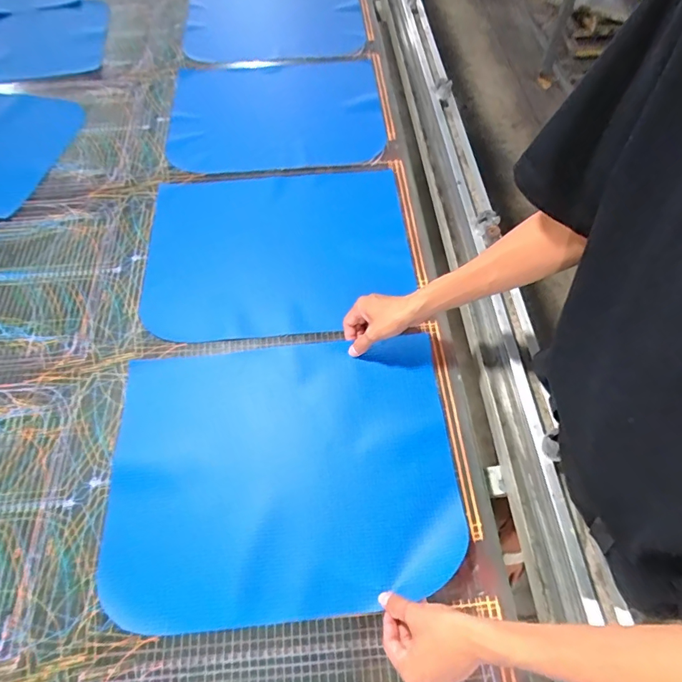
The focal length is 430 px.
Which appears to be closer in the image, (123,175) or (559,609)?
(559,609)

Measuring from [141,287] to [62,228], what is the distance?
0.804 ft

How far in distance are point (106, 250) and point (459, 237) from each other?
668 millimetres

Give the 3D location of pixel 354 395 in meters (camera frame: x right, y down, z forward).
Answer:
(0.020, 0.083, 0.653)

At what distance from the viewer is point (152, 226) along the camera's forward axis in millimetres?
853

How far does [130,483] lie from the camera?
0.604 meters

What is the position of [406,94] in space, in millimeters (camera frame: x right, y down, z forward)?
(148, -558, 975)

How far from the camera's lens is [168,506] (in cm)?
58.1

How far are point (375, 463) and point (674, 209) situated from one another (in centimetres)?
45.2

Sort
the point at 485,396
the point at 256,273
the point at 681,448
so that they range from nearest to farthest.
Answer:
the point at 681,448 < the point at 485,396 < the point at 256,273

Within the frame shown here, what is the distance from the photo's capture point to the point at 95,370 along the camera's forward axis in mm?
692

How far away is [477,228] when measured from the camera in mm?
767

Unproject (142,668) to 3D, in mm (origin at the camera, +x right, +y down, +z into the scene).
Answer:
(-232, 383, 503)

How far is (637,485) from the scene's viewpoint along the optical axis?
355 mm

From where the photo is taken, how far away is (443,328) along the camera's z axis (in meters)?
0.689

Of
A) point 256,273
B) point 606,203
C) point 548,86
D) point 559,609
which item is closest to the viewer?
point 606,203

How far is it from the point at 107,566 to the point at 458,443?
49.4cm

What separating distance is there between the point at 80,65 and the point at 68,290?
2.778 ft

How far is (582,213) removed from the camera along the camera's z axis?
16.52 inches

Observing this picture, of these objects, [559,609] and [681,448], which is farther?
[559,609]

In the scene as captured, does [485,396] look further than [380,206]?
No

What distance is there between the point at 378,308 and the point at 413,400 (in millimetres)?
150

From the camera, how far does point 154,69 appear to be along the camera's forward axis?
1.118 meters
